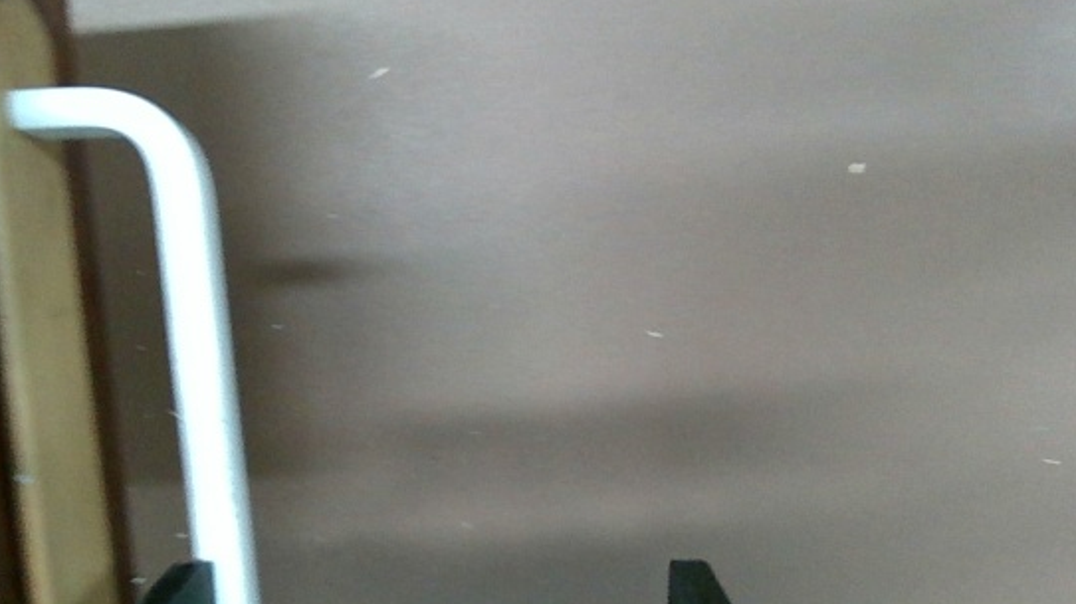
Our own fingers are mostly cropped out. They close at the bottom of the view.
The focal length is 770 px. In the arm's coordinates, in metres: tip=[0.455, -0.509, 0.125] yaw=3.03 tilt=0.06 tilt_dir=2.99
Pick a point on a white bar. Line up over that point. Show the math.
White bar: at (46, 113)
Going straight down, the gripper lands at: (445, 432)
Offset right in the picture ≈ -0.075 m
Offset up in the picture ≈ 0.101 m
Picture right, in the arm's axes = (cos(yaw), sin(yaw)) = (cos(3.03), sin(3.03)) = (-0.994, 0.111)
Picture up, in the arm's axes = (-sin(yaw), cos(yaw)) = (-0.111, -0.994)
Move = offset right × picture right + offset up × picture up = -0.075 × (-0.994, 0.111) + 0.101 × (-0.111, -0.994) = (0.063, -0.109) m
Target = tip + move = (0.455, -0.509) + (0.063, -0.109) = (0.518, -0.618) m
Length of the move = √(0.063² + (-0.109)²) = 0.126 m
Lined up before moving (within 0.02 m)? 0.126 ≥ 0.02, so no
